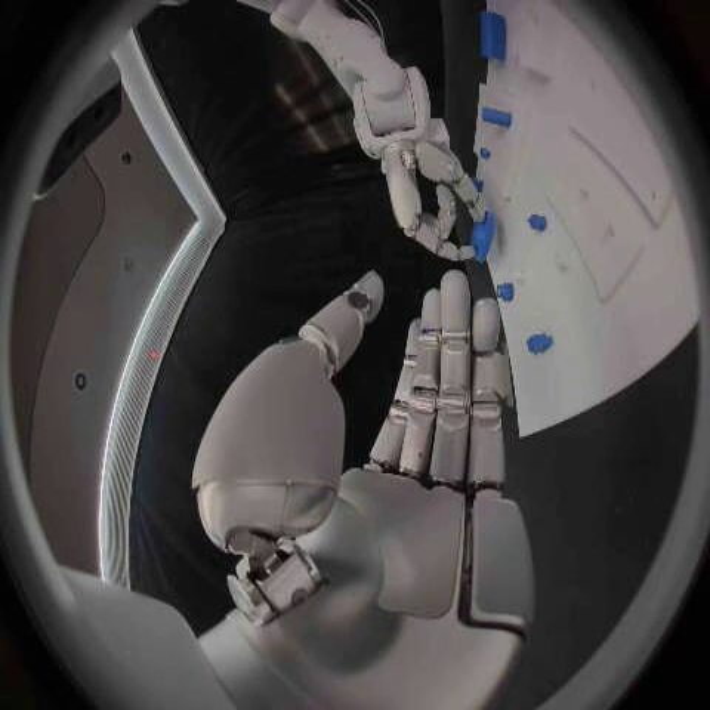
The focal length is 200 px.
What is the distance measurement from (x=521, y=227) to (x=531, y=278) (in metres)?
0.058

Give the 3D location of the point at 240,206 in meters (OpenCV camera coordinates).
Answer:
(-1.040, -1.044, 1.407)

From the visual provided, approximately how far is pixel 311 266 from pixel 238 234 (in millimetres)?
909

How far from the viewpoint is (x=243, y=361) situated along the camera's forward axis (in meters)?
0.842

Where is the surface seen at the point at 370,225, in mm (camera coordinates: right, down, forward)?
(65, -546, 980)

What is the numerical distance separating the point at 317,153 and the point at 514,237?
1.380m

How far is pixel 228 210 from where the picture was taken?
1447mm

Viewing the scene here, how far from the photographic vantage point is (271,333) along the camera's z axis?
0.862 meters

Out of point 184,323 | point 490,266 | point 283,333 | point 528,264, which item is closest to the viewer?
point 528,264

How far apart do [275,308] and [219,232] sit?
1198mm

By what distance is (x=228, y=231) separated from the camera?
1.421 metres

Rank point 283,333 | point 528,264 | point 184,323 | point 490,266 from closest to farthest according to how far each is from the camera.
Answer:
point 528,264
point 490,266
point 283,333
point 184,323

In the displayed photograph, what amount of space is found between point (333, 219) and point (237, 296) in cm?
67.3

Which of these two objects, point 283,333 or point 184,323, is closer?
point 283,333

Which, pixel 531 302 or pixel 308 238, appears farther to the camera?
pixel 308 238

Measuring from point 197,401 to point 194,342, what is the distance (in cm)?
35.9

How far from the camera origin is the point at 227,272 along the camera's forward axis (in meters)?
1.167

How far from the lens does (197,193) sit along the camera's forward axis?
115.9cm

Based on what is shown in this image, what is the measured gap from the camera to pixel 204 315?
106.6cm

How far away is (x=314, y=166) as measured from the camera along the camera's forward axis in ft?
3.775

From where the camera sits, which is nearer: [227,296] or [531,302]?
[531,302]

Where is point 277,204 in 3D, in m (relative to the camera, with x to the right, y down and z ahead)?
(-0.642, -0.947, 1.347)

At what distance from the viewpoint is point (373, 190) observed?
111.1 centimetres
